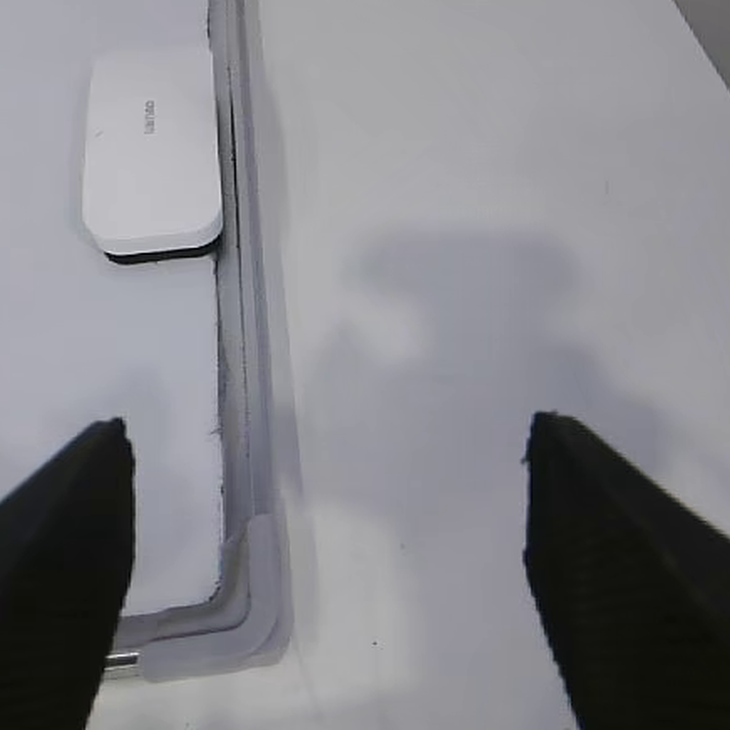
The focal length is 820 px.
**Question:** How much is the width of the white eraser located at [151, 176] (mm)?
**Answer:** 60 millimeters

